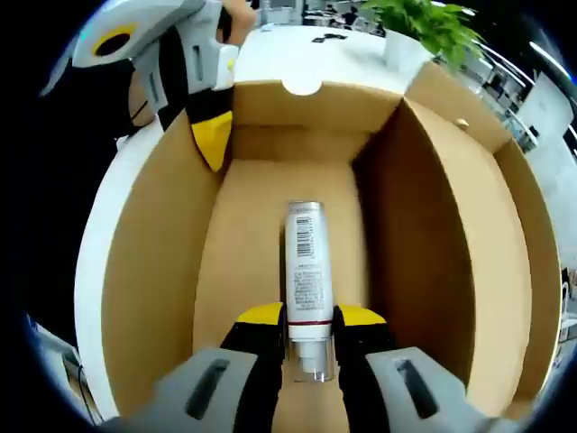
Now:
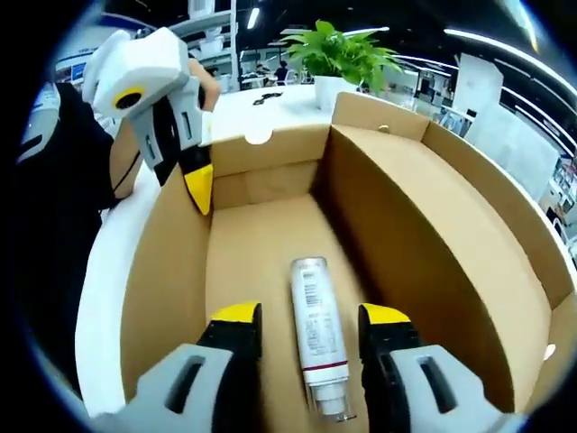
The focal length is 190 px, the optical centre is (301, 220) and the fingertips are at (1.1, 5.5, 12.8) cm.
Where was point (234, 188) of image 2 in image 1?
[261, 140]
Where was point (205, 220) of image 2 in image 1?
[216, 173]
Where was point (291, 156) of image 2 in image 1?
[340, 120]
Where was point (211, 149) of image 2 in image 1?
[233, 93]
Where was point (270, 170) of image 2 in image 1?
[308, 130]
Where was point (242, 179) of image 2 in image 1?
[271, 132]
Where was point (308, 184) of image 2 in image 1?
[351, 156]
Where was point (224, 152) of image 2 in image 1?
[251, 97]
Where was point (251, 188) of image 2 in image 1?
[282, 145]
